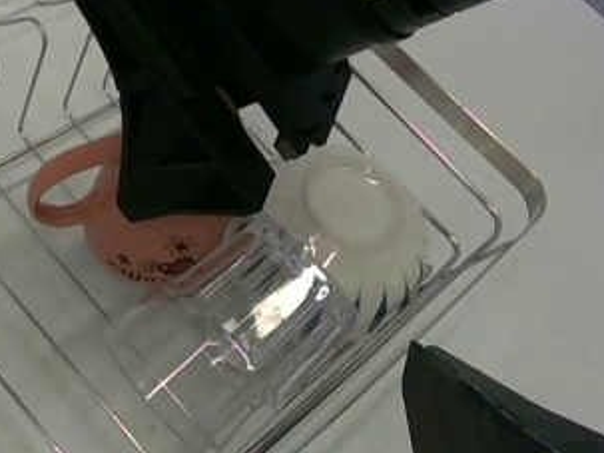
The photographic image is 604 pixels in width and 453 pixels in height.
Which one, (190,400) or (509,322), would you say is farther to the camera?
(509,322)

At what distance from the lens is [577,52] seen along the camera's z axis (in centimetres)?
68.1

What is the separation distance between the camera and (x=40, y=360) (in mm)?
378

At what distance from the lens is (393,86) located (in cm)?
57.8

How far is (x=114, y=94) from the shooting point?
1.585ft

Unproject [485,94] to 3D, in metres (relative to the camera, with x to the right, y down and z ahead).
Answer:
(0.136, -0.098, 0.611)

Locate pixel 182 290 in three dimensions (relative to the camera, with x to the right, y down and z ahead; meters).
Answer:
(-0.052, 0.028, 0.334)

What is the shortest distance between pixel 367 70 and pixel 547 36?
0.625 feet

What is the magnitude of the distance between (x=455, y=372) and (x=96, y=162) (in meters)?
0.239

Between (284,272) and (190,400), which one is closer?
(284,272)

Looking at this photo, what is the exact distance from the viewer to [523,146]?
0.595m

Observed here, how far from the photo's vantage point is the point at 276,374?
32.8 cm

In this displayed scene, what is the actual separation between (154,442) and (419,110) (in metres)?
0.315

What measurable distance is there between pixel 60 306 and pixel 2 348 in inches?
1.48

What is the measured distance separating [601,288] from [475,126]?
186mm

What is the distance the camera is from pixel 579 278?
0.544m

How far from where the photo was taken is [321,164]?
409 mm

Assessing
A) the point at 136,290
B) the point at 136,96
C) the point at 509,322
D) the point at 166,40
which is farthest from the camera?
the point at 509,322

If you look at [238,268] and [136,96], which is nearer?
[136,96]

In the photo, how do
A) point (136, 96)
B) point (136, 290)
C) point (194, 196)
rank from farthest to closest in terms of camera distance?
point (136, 290), point (194, 196), point (136, 96)

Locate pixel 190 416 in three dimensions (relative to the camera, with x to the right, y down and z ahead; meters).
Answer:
(-0.056, 0.095, 0.382)

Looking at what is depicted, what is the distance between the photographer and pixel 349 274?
0.384 meters
